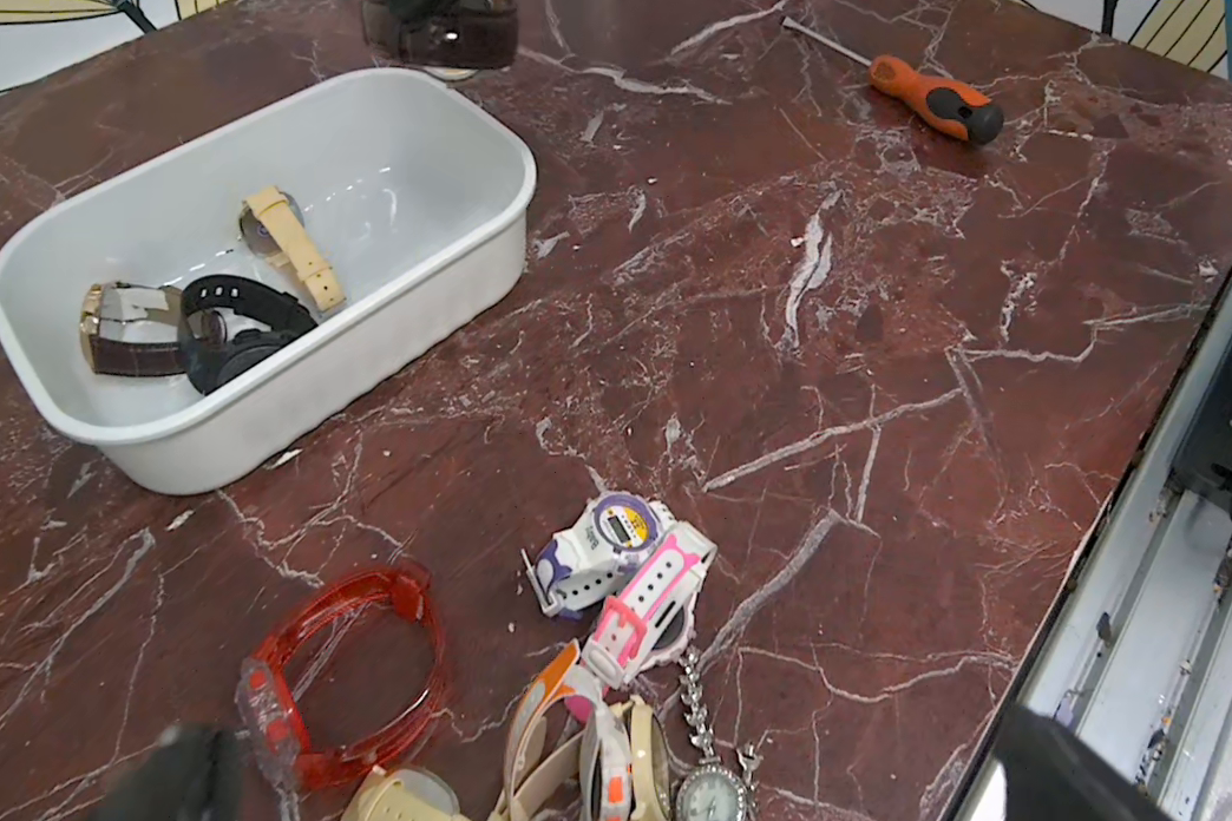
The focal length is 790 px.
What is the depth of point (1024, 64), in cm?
60.1
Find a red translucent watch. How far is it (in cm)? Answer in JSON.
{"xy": [392, 588], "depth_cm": 32.7}
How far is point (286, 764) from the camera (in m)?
0.27
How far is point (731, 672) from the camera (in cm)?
31.6
